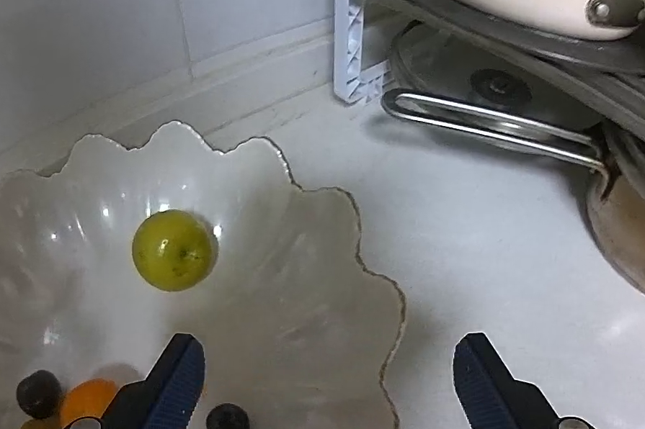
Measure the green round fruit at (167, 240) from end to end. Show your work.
Real span: about 4.7 cm
Opposite edges: (151, 215), (197, 284)
Span in the image = sqrt((197 - 151)^2 + (284 - 215)^2) = 83 px
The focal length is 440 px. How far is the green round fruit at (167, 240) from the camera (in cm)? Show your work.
Depth = focal length * real span / span in the image = 440 * 4.7 / 83 = 24.9 cm
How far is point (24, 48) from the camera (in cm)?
23.7
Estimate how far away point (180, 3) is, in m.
0.294
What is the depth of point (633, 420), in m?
0.206
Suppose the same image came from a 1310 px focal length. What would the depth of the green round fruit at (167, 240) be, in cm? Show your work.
Depth = focal length * real span / span in the image = 1310 * 4.7 / 83 = 74.2 cm
